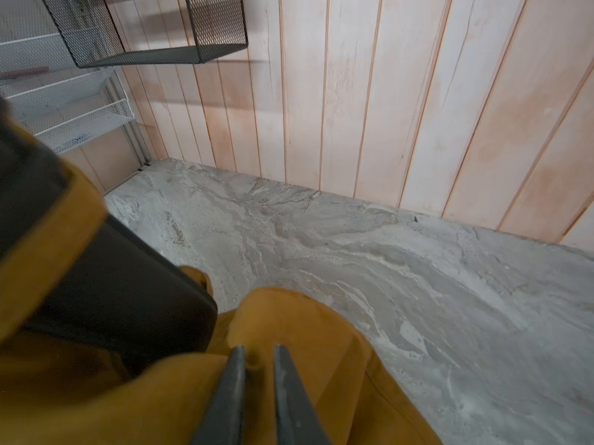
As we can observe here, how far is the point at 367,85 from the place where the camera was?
391 millimetres

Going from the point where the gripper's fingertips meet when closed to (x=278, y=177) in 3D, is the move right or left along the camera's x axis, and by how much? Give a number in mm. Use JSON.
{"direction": "left", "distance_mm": 32}

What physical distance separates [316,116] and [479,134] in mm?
232

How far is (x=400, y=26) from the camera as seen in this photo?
13.36 inches

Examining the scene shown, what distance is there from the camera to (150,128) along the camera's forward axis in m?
0.65

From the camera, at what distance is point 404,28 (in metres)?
0.34

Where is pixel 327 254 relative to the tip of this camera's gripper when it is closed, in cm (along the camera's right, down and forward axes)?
(5.7, -0.3, 30.7)

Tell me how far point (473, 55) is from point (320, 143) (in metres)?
0.23

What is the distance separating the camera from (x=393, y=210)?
18.45 inches

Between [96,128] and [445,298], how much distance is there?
0.75 m

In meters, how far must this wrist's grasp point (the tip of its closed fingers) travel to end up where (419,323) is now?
0.28

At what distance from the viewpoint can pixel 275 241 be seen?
426 mm

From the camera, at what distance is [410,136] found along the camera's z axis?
1.334 feet

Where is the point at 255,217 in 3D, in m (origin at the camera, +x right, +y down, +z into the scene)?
(-0.084, -0.009, 0.475)

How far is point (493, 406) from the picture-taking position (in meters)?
0.26

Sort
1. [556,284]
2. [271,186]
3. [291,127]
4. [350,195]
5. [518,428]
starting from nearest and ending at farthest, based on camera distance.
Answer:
[518,428] → [556,284] → [291,127] → [350,195] → [271,186]

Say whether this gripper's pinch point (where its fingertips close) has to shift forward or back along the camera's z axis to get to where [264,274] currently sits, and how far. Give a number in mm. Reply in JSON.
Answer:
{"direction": "forward", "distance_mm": 283}

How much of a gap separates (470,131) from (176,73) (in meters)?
0.56

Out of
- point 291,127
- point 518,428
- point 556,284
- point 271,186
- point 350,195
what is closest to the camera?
point 518,428

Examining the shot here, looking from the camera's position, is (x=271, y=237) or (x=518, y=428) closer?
(x=518, y=428)

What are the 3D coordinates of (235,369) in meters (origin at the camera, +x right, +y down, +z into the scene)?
(-0.020, 0.043, 0.077)

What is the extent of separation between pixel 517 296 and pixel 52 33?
0.90 metres

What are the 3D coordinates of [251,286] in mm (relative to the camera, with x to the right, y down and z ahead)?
(-70, 88, 363)

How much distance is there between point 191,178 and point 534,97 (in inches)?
23.67

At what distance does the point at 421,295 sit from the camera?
345mm

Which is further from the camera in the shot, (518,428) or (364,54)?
(364,54)

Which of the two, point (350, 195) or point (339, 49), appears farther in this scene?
point (350, 195)
